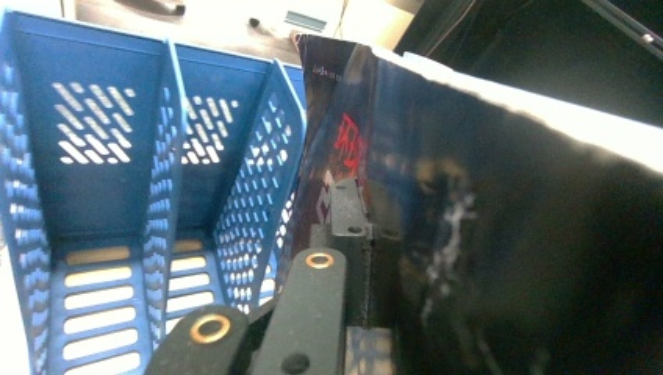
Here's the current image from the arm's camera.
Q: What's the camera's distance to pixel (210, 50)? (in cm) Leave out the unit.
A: 25.5
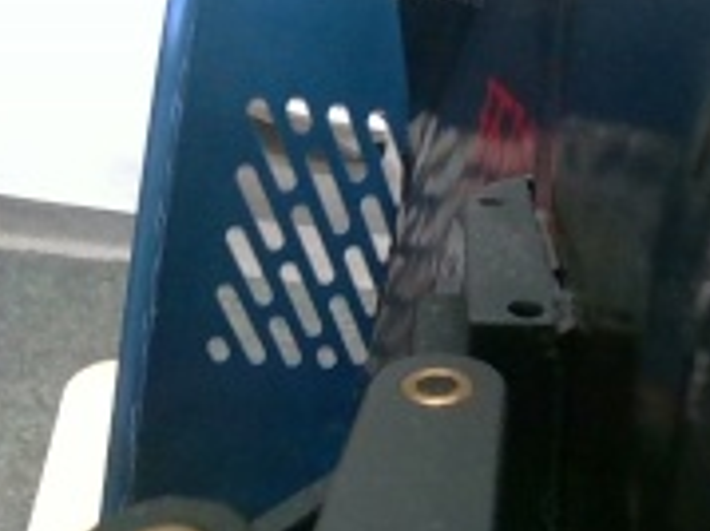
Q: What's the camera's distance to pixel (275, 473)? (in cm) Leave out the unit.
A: 29.7
